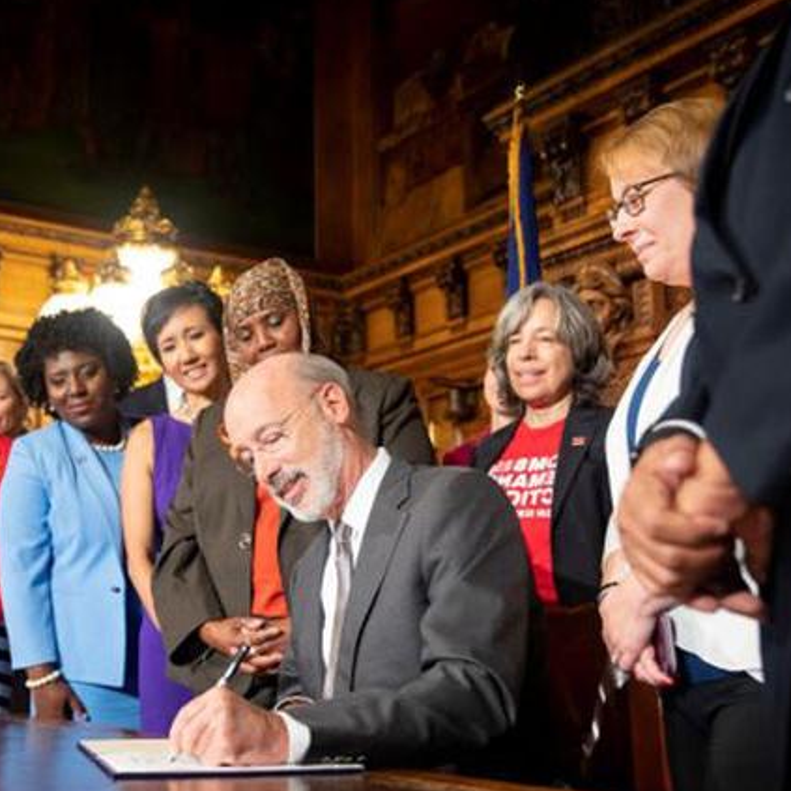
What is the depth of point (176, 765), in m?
1.590
